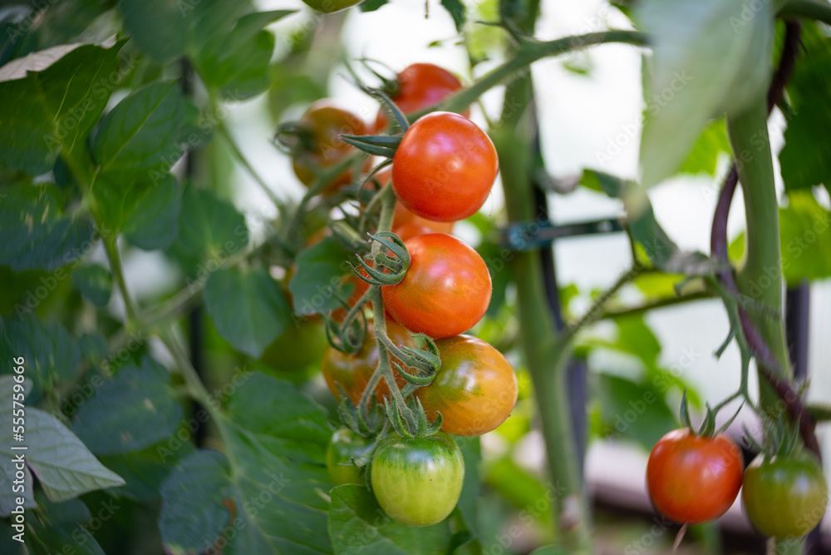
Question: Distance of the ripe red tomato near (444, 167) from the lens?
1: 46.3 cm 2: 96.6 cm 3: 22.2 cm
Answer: 3: 22.2 cm

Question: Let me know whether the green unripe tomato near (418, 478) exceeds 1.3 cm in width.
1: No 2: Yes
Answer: 2: Yes

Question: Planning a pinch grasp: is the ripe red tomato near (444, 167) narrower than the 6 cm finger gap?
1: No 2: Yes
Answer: 2: Yes

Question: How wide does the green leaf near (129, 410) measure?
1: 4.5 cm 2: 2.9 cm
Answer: 2: 2.9 cm

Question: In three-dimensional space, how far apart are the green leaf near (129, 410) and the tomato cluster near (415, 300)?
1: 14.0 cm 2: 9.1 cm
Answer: 1: 14.0 cm

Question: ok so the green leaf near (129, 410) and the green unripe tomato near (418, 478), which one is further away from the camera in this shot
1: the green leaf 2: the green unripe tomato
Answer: 1: the green leaf

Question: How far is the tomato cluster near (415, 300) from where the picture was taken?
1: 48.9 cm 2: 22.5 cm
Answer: 2: 22.5 cm

